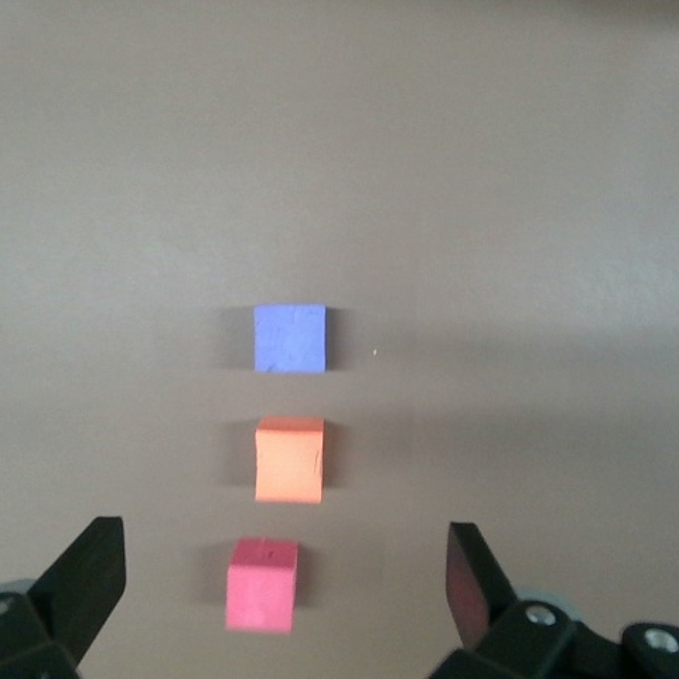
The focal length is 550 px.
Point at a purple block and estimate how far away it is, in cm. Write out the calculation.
Pixel: (290, 331)
Edges: (255, 338), (324, 338)
Size in pixels = 324 - 255 = 69 px
True size ≈ 6.0 cm
Depth = focal length · true size / size in pixels = 550 · 6.0 / 69 = 47.8 cm
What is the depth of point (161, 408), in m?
0.54
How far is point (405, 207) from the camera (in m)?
0.53
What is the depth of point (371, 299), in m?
0.53
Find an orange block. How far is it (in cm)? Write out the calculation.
Pixel: (290, 442)
Edges: (289, 418), (289, 501)
Size in pixels = 501 - 418 = 83 px
True size ≈ 7.7 cm
Depth = focal length · true size / size in pixels = 550 · 7.7 / 83 = 51.0 cm
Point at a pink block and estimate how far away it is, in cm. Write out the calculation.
Pixel: (265, 565)
Edges: (258, 629), (264, 539)
Size in pixels = √((264 - 258)² + (629 - 539)²) = 90 px
True size ≈ 8.0 cm
Depth = focal length · true size / size in pixels = 550 · 8.0 / 90 = 48.9 cm
